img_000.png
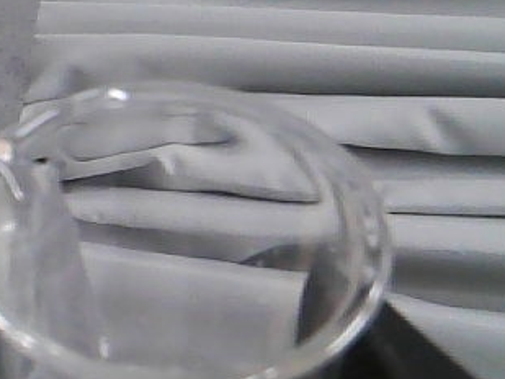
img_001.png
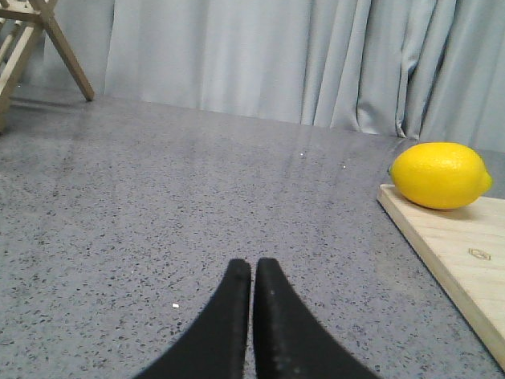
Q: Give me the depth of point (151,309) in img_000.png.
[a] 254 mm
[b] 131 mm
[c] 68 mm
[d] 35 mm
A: [b] 131 mm
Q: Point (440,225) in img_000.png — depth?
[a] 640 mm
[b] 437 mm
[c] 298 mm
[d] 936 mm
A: [a] 640 mm
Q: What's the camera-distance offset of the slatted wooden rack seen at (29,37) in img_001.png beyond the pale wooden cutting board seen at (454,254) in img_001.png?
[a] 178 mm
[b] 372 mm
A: [a] 178 mm
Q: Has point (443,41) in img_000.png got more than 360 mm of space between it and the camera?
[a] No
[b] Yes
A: [b] Yes
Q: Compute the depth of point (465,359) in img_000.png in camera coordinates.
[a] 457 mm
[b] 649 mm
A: [b] 649 mm
